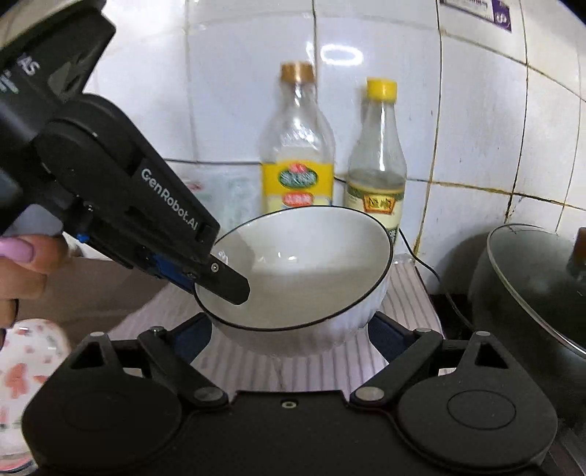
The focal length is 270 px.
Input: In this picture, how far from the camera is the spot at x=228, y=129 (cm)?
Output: 29.4
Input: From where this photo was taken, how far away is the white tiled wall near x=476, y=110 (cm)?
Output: 24.3
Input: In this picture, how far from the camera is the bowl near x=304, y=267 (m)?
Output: 0.190
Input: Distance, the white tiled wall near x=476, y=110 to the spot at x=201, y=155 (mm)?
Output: 354
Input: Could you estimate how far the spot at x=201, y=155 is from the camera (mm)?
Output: 313
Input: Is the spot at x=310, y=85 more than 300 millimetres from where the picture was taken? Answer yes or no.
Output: No.
